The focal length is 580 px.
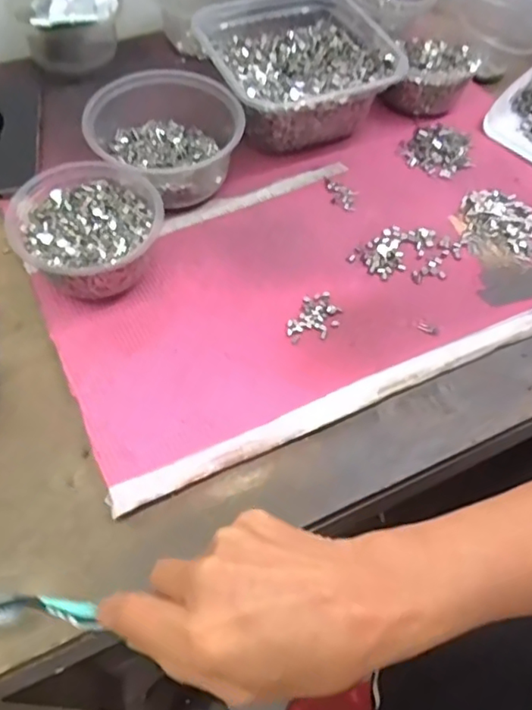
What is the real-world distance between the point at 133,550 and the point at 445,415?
0.25m

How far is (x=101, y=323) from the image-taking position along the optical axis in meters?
0.46

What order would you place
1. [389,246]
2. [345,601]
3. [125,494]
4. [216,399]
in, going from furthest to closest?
[389,246] > [216,399] > [125,494] > [345,601]

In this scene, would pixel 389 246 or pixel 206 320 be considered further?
pixel 389 246

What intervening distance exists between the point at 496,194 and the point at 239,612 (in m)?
0.47

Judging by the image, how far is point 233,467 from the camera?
1.348 ft

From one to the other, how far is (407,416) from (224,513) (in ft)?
0.51

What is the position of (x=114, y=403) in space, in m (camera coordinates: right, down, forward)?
(-0.111, 0.035, 0.426)

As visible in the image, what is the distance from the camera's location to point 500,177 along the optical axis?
1.884ft

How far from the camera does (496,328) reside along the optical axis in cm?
47.3

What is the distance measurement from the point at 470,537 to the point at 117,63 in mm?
656

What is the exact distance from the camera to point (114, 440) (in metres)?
0.41

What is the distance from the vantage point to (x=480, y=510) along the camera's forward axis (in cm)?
29.4

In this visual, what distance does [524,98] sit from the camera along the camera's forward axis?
2.030ft

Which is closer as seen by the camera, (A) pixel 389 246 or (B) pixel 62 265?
(B) pixel 62 265

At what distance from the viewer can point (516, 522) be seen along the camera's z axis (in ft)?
0.93

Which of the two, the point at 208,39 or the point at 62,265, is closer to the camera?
the point at 62,265

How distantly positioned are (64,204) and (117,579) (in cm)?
29.0

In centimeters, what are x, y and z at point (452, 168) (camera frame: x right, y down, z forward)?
(18.5, -18.5, 57.9)

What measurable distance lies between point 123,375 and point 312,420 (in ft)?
0.48

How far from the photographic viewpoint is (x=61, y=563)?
14.86 inches

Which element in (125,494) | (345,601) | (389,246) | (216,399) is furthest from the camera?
(389,246)

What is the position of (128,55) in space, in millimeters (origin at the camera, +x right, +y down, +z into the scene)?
(-161, -351, 680)
